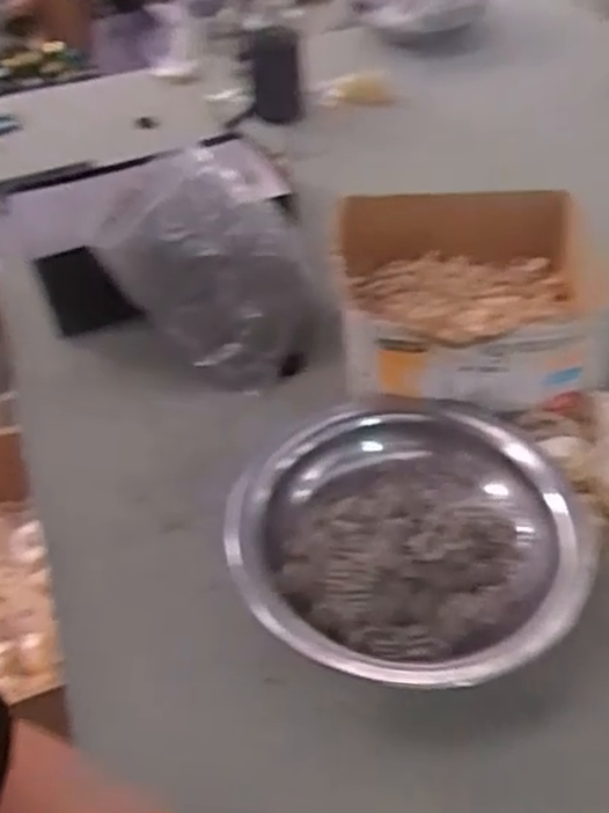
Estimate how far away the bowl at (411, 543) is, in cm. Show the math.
Edge pixels: (223, 543), (598, 543)
Real size ≈ 33.5 cm
Apparent size = 598 - 223 = 375 px
Focal length ≈ 870 px
Depth = focal length * real size / apparent size = 870 * 33.5 / 375 = 77.7 cm
